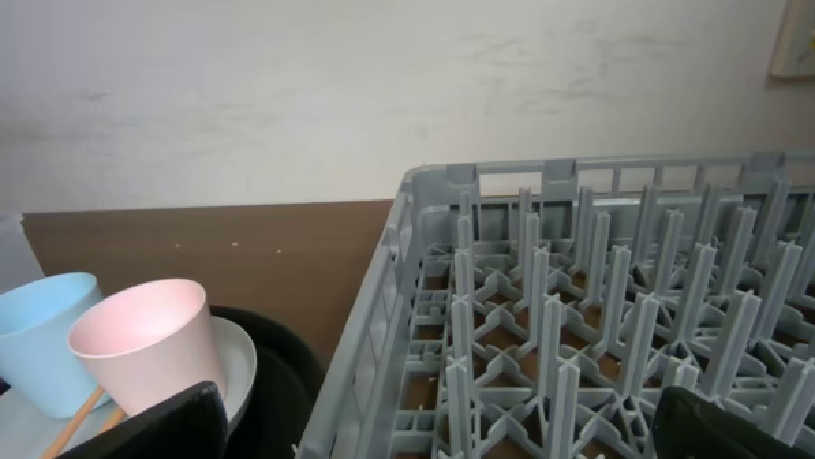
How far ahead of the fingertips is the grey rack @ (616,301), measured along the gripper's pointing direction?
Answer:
198mm.
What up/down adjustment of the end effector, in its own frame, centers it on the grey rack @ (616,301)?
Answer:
Down 96mm.
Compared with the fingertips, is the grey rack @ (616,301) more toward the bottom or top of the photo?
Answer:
Top.
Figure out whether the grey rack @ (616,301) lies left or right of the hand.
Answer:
Right.
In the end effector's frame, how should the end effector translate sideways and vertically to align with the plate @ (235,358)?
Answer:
Left 154mm, down 151mm.
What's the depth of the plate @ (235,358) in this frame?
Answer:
342mm.
